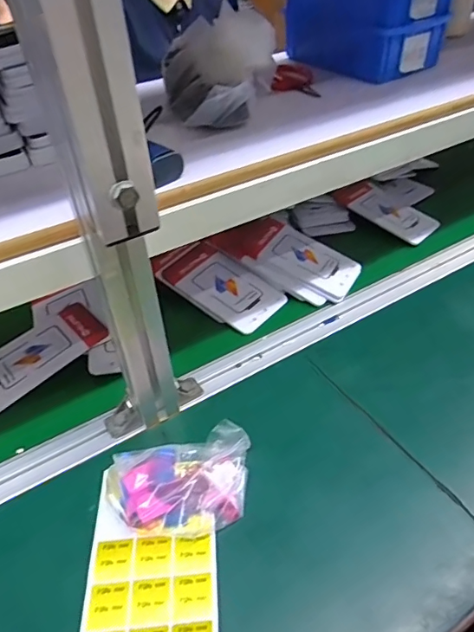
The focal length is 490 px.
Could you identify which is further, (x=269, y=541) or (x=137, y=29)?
(x=137, y=29)

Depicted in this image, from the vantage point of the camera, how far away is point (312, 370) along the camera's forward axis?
55.7 cm

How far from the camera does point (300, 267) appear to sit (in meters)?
0.659

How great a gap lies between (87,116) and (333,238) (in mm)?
603

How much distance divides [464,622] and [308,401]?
232 millimetres

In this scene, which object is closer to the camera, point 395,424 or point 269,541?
point 269,541

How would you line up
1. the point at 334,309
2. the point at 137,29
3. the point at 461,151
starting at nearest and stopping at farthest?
the point at 334,309
the point at 461,151
the point at 137,29

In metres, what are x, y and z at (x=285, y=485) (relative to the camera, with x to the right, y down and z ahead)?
(0.045, 0.156, 0.446)

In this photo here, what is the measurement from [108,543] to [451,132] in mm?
972

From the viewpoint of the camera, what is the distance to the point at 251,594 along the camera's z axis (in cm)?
38.1

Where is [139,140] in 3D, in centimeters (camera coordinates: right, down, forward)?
(-5.8, -10.4, 29.0)

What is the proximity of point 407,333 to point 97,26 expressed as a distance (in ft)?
1.583

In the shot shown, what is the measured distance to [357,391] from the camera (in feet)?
1.745

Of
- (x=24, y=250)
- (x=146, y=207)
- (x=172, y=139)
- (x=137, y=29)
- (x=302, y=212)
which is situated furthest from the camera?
(x=137, y=29)

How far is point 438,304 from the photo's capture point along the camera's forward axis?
645 mm

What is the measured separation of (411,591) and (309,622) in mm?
85

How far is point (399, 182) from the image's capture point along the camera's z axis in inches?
34.17

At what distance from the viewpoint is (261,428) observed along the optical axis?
1.611ft

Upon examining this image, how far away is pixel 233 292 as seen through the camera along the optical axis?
0.647m

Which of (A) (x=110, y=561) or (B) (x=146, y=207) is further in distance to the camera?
(A) (x=110, y=561)

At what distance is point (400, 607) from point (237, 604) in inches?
4.94

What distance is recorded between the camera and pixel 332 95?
695mm

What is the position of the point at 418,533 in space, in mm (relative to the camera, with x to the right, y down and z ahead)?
(155, 187, 415)
